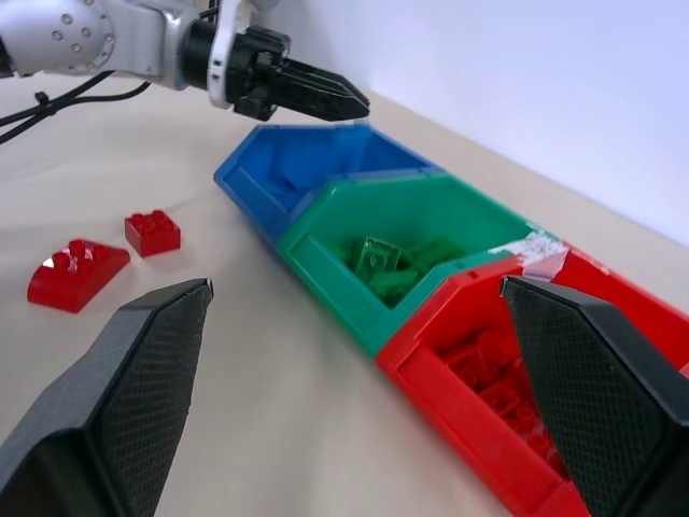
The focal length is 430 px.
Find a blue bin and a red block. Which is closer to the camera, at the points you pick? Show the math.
Blue bin: at (276, 172), depth ≈ 41.2 cm
Red block: at (66, 282), depth ≈ 25.7 cm
Compare the depths: 25.7 < 41.2
Closer: red block
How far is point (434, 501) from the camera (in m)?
0.21
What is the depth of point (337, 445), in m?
0.23
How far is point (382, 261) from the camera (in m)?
0.33
